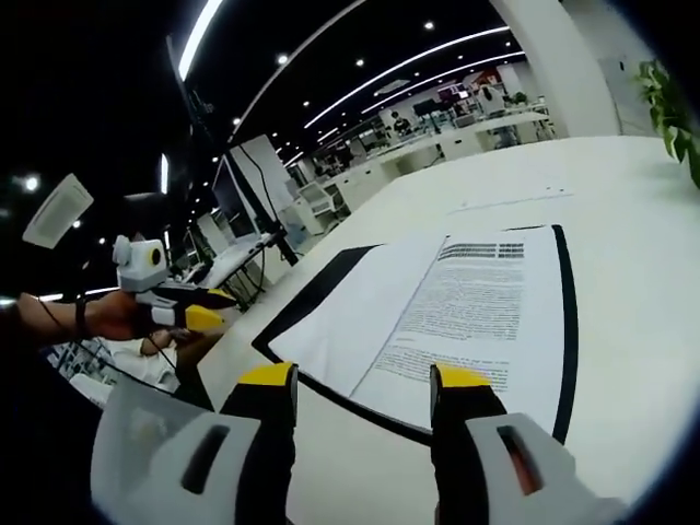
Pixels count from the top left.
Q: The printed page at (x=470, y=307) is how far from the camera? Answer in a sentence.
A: From where the picture was taken, the printed page at (x=470, y=307) is about 22.3cm away.
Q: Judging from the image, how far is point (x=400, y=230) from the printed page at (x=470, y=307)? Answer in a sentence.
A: Going straight from point (x=400, y=230) to the printed page at (x=470, y=307) covers 32.3cm.
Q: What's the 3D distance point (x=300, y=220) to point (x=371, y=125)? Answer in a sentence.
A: distance from point (x=300, y=220) to point (x=371, y=125) is roughly 305.8cm
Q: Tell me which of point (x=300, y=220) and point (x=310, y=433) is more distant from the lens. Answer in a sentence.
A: Between point (x=300, y=220) and point (x=310, y=433), the object deeper in the scene is point (x=300, y=220).
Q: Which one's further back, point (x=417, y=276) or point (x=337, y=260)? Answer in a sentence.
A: Seen from the camera, of point (x=417, y=276) and point (x=337, y=260) the further one is point (x=337, y=260).
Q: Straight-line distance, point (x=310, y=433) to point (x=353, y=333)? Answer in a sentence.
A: The vector from point (x=310, y=433) to point (x=353, y=333) has a length of 13.8cm.
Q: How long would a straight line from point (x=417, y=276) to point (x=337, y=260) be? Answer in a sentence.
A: Between point (x=417, y=276) and point (x=337, y=260), the distance is 26.0cm.
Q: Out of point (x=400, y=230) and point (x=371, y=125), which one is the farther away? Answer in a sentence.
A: Of the two, point (x=400, y=230) and point (x=371, y=125), the farther is point (x=371, y=125).
